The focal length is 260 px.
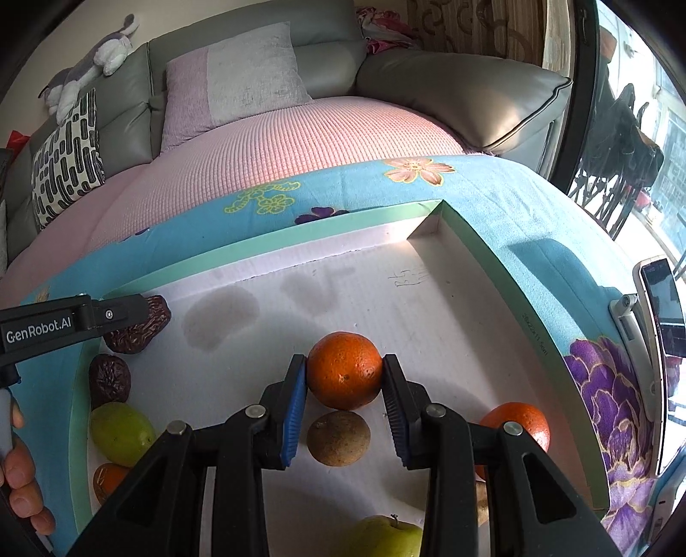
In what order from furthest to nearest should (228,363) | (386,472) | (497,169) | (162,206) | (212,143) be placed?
(212,143) → (162,206) → (497,169) → (228,363) → (386,472)

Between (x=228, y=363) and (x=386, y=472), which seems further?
(x=228, y=363)

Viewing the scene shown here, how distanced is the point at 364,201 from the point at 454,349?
156 mm

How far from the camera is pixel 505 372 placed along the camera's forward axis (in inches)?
4.83

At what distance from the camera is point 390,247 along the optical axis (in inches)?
7.47

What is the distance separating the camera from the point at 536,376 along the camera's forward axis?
4.41 inches

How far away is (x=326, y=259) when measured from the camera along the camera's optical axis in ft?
0.613

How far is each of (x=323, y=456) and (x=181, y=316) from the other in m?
0.142

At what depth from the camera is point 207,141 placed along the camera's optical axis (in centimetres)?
42.3

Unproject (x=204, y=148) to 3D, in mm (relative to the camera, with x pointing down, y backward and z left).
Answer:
(-277, -393, 260)

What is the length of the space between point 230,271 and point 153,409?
0.111m

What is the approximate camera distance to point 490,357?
13.0 cm

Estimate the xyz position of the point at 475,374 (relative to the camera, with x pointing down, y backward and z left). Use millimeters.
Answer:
(43, -125, -73)

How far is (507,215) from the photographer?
0.206 meters

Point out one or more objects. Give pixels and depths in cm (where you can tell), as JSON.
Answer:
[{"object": "grey leather sofa", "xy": [463, 92], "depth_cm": 33.1}, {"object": "window", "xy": [643, 142]}, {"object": "plush toy", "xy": [92, 60]}]

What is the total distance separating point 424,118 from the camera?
388mm

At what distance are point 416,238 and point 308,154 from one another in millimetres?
225

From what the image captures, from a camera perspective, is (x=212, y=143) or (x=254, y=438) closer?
(x=254, y=438)
